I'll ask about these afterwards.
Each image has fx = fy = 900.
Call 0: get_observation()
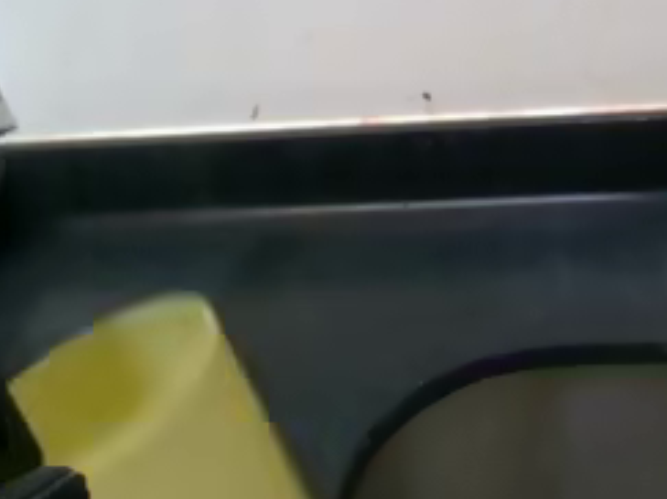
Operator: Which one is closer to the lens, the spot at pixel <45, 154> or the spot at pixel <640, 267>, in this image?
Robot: The spot at pixel <640, 267>
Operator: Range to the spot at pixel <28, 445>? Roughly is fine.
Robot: 0.25 m
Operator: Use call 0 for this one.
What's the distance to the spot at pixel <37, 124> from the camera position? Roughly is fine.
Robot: 0.57 m
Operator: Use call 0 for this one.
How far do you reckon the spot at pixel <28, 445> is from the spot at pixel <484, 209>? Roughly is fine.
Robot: 0.30 m
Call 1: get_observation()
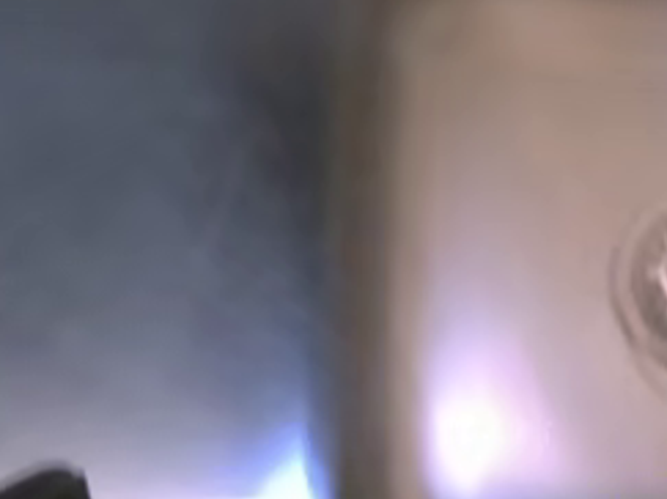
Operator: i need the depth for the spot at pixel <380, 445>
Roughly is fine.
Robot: 0.35 m
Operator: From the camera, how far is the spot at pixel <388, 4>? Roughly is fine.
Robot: 0.37 m
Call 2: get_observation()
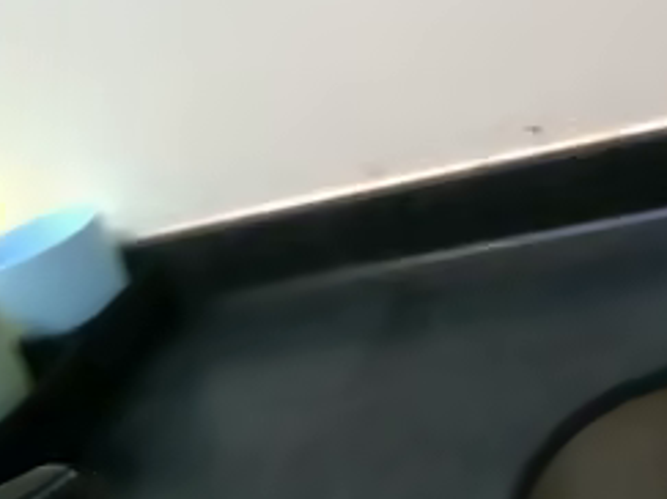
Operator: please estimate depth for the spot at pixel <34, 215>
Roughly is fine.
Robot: 0.63 m
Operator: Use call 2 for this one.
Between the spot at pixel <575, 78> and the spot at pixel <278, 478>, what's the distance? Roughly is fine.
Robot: 0.25 m
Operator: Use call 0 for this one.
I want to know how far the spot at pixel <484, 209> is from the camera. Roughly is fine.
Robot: 0.49 m
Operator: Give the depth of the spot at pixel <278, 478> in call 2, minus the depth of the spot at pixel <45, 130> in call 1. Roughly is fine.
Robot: 0.05 m
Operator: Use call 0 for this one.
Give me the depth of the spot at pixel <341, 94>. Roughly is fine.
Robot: 0.51 m
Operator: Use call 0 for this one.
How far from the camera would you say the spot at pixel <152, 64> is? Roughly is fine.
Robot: 0.53 m
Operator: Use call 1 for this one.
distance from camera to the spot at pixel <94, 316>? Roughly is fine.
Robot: 0.36 m
